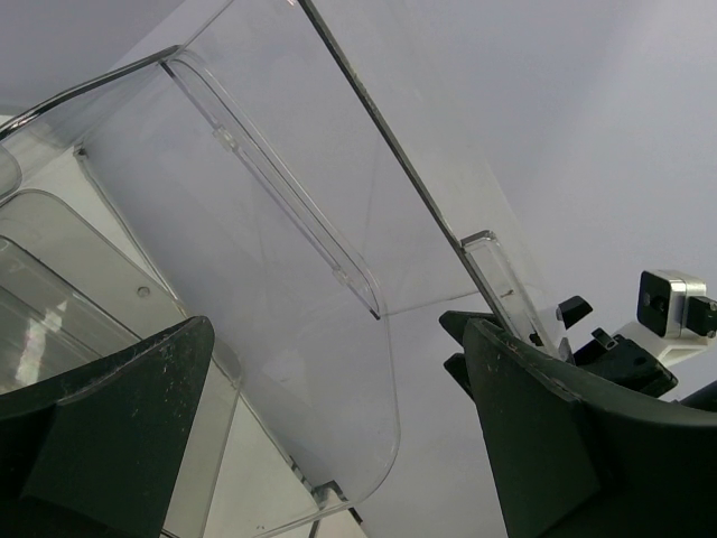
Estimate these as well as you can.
the spot at pixel (117, 57) distance to camera ... 0.596m
the spot at pixel (688, 221) to the spot at pixel (117, 57) straight line ... 0.756m
camera depth of the spot at pixel (552, 457) ... 0.084m
